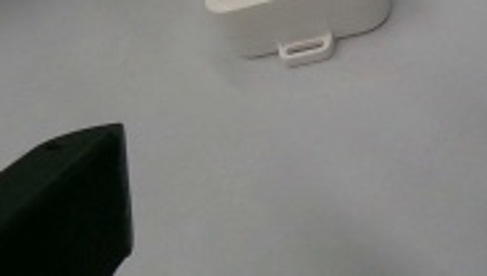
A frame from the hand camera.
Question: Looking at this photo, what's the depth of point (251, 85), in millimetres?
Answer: roughly 231 millimetres

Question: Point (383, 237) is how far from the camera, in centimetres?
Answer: roughly 16.9 centimetres

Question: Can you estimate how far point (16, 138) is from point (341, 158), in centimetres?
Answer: roughly 15.5 centimetres

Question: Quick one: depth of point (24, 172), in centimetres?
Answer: roughly 8.5 centimetres

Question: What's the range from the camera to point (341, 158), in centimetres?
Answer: roughly 19.2 centimetres

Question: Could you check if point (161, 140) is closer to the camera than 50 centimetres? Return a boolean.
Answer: true

